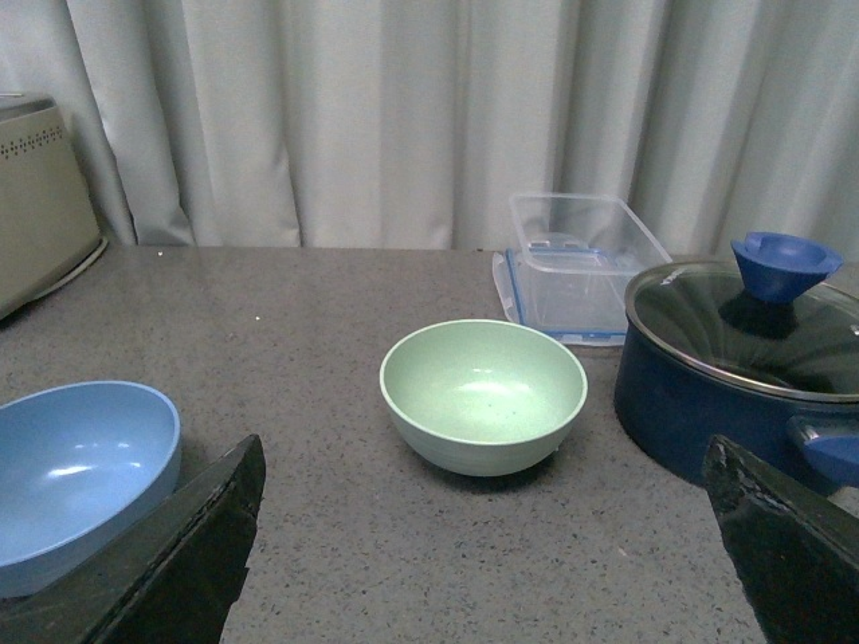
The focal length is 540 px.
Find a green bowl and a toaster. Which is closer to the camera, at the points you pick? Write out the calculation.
Green bowl: at (485, 395), depth: about 41.7 cm
Toaster: at (51, 238), depth: about 58.4 cm
Depths: 41.7 < 58.4
Answer: green bowl
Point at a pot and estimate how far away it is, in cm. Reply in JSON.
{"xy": [776, 396], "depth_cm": 29.1}
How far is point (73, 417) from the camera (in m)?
0.357
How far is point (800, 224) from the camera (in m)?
0.656
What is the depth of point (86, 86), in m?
0.595
